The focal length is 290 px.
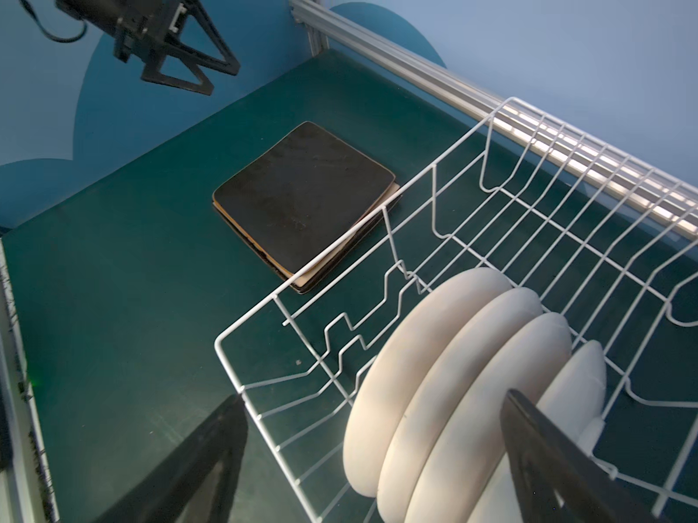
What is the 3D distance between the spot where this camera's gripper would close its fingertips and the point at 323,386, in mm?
268

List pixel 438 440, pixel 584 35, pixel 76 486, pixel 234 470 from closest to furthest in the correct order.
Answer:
pixel 234 470 < pixel 438 440 < pixel 584 35 < pixel 76 486

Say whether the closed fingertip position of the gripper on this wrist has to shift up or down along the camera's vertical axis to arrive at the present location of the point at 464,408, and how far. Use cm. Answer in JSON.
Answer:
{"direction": "down", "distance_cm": 3.1}

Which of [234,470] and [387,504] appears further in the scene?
[387,504]

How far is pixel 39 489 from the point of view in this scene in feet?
1.14

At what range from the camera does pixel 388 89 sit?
0.58 m

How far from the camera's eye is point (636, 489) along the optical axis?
27.3 centimetres

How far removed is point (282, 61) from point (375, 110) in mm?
298

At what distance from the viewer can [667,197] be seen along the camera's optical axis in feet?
0.99

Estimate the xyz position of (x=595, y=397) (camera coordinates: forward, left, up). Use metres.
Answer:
(0.182, -0.157, -0.080)

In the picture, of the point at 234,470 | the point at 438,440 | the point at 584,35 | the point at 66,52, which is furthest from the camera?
the point at 66,52

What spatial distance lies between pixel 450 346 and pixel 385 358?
0.131 ft

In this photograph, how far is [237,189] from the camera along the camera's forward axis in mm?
463

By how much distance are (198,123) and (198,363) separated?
45.8cm

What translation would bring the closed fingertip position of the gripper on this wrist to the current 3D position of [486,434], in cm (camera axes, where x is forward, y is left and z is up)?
(6.1, -6.8, -4.2)

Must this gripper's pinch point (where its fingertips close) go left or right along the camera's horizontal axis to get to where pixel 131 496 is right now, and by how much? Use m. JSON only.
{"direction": "left", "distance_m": 0.052}

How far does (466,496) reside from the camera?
0.16m

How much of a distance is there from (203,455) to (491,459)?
0.475 ft

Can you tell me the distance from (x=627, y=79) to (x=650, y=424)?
35.3cm

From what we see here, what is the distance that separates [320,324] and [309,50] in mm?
656

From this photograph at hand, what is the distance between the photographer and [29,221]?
0.53 m

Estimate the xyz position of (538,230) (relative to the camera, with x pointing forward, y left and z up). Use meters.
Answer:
(0.389, -0.264, 0.041)

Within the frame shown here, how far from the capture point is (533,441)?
0.240 ft

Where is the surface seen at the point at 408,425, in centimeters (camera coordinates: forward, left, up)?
(17.3, -3.5, -8.7)

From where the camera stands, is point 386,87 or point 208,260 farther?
point 386,87

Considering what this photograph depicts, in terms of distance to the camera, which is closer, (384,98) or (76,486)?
(76,486)

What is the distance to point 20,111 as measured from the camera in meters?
0.48
